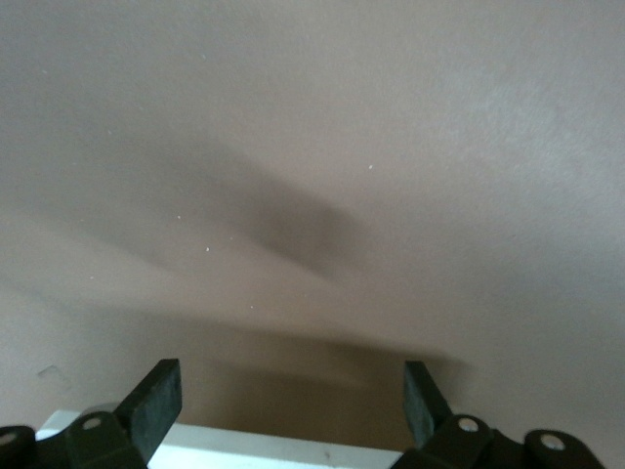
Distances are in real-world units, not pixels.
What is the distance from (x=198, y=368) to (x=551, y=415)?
254mm

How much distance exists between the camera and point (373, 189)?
212 mm

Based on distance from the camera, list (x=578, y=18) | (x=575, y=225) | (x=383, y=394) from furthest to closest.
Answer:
(x=383, y=394)
(x=575, y=225)
(x=578, y=18)

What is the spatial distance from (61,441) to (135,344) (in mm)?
176

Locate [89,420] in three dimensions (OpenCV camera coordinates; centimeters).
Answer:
(-6.3, 5.0, 10.4)

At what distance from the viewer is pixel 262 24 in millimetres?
183

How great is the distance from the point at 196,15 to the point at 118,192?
108 mm

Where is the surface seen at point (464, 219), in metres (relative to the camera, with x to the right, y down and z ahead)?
(0.084, -0.011, 0.214)

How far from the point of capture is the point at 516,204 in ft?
0.685

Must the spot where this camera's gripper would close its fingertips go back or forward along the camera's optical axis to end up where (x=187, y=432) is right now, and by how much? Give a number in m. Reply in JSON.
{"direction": "forward", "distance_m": 0.032}

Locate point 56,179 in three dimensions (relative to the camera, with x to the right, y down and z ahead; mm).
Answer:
(-154, -35, 222)

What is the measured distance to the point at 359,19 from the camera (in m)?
0.179

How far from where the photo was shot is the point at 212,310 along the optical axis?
251 millimetres

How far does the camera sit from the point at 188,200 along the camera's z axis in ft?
0.728

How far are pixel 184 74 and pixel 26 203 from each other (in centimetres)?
13.1

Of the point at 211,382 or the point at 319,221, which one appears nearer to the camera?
the point at 319,221

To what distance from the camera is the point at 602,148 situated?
19.4cm

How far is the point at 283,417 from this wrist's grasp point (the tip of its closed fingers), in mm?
142

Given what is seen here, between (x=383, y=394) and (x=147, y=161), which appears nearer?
(x=147, y=161)

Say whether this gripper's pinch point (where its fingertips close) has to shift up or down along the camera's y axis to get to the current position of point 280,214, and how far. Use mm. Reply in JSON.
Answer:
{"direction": "up", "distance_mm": 76}

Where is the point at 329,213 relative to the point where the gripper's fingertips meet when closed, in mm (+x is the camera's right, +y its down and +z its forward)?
(18, -77, 55)

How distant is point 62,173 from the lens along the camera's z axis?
0.723 ft

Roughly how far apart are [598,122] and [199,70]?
20.4 cm

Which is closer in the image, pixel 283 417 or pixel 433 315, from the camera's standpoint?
pixel 433 315

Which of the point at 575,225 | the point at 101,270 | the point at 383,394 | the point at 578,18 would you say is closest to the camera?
the point at 578,18

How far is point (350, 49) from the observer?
185 mm

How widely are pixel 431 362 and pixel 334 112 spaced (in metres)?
0.174
